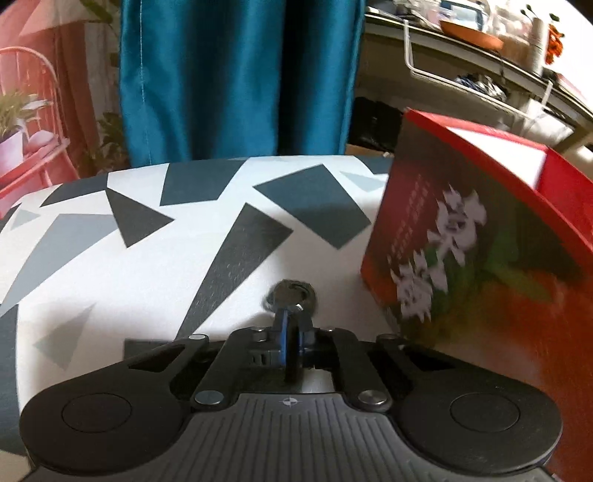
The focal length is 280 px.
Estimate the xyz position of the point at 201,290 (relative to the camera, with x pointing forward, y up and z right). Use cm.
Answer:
(18.5, -2.8, -6.3)

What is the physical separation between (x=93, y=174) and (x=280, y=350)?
90.0cm

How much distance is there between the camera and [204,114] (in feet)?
1.04

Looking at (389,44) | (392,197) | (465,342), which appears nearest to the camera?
(465,342)

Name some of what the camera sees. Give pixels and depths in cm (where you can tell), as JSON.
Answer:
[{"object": "patterned table", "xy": [111, 267], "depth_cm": 19.1}, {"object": "teal curtain", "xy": [237, 78], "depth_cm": 28.3}, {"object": "potted plant", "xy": [15, 126]}, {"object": "red cardboard box", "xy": [482, 241], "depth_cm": 9.4}, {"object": "dark key", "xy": [293, 295], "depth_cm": 17.0}]

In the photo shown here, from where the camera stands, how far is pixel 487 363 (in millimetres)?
91

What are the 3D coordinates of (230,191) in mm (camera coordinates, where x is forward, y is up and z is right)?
(284, 62, -65)

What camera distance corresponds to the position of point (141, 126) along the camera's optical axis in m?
0.29

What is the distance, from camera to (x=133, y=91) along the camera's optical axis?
9.90 inches

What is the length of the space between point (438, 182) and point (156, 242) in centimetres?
21.3

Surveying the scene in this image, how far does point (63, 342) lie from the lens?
0.443ft

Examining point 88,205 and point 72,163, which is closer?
point 88,205

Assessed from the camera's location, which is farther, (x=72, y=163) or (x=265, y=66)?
(x=72, y=163)

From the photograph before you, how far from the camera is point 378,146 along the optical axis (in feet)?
2.42

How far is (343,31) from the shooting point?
11.55 inches

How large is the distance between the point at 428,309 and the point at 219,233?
17.4 cm

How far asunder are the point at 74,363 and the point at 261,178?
0.26m

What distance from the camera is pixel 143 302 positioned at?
172mm
